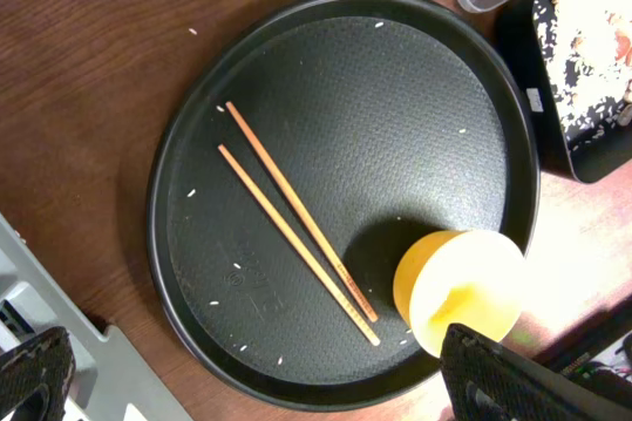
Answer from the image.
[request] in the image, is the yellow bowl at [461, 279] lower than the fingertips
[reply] no
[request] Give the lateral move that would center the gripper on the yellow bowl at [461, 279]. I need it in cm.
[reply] 20.0 centimeters right
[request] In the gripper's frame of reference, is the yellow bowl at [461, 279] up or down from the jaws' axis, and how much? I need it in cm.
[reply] 15.4 centimeters down
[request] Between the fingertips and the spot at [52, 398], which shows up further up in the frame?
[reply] the fingertips
